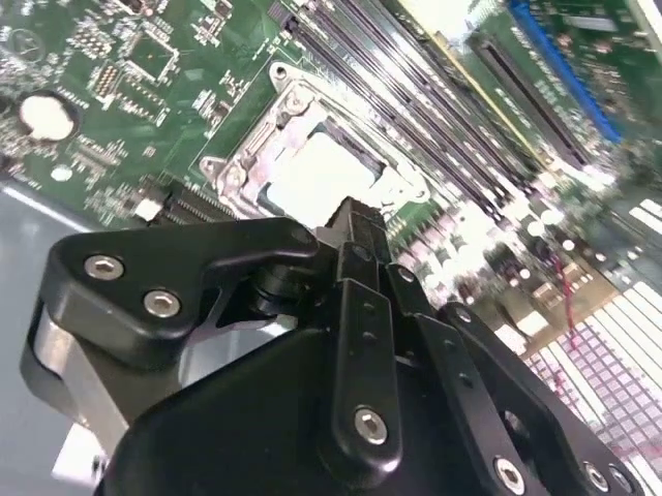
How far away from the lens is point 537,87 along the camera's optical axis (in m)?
0.198

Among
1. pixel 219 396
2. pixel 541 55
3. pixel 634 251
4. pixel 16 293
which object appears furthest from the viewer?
pixel 634 251

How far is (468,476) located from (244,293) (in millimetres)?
67

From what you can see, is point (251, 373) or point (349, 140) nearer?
point (251, 373)

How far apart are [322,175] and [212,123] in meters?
0.057

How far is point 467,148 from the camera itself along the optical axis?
21.0 centimetres

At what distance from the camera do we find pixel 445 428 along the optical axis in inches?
2.95

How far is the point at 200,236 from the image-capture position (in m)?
0.094

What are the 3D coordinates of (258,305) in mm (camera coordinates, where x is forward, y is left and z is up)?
(109, 19, -16)

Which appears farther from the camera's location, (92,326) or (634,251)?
(634,251)

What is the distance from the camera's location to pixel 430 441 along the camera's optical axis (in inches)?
2.92

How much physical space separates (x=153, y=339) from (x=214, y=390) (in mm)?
13

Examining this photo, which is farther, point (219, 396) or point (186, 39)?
point (186, 39)

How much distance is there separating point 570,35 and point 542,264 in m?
0.135

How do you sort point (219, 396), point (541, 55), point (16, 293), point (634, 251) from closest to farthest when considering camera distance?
point (219, 396) → point (16, 293) → point (541, 55) → point (634, 251)

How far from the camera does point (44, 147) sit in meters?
0.189

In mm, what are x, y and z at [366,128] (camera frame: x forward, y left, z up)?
(198, -18, 56)

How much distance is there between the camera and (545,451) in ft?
0.284

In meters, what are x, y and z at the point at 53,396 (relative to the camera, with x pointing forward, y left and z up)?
(0.081, 0.055, -0.030)

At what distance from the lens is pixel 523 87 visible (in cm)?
19.3

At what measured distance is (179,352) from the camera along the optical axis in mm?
75

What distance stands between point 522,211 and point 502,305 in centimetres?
7.5

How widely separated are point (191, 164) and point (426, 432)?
169 millimetres
